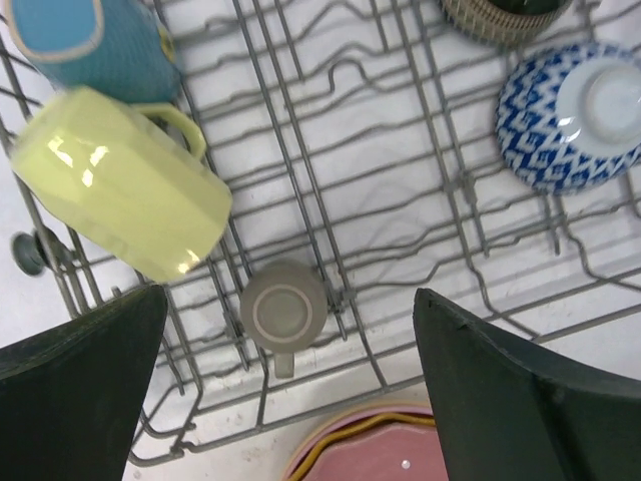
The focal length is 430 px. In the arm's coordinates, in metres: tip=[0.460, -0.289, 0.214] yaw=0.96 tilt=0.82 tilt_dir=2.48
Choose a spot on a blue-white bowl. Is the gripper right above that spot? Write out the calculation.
Blue-white bowl: at (578, 105)
Going straight down, the gripper lands at: (287, 250)
Error right in the image ≈ 0.194 m
Error up in the image ≈ 0.102 m
Image right, in the arm's axes = (cos(yaw), sin(yaw)) = (cos(0.96), sin(0.96)) = (0.574, 0.819)
Image up, in the arm's axes = (-sin(yaw), cos(yaw)) = (-0.819, 0.574)
Move = error right × image right + error up × image up = 0.194 × (0.574, 0.819) + 0.102 × (-0.819, 0.574) = (0.028, 0.217) m
Target = tip + move = (0.460, -0.289) + (0.028, 0.217) = (0.488, -0.072) m
Length of the move = √(0.028² + 0.217²) = 0.219 m
Lined up (within 0.02 m)? 0.219 ≥ 0.02, so no
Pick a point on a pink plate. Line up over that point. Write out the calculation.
Pink plate: at (392, 453)
Going straight down, the gripper lands at: (287, 250)
Error right in the image ≈ 0.077 m
Error up in the image ≈ -0.146 m
Image right, in the arm's axes = (cos(yaw), sin(yaw)) = (cos(0.96), sin(0.96)) = (0.574, 0.819)
Image up, in the arm's axes = (-sin(yaw), cos(yaw)) = (-0.819, 0.574)
Move = error right × image right + error up × image up = 0.077 × (0.574, 0.819) + (-0.146) × (-0.819, 0.574) = (0.164, -0.021) m
Target = tip + move = (0.460, -0.289) + (0.164, -0.021) = (0.624, -0.310) m
Length of the move = √(0.164² + (-0.021)²) = 0.165 m
Already lined up (within 0.02 m)? 0.165 ≥ 0.02, so no
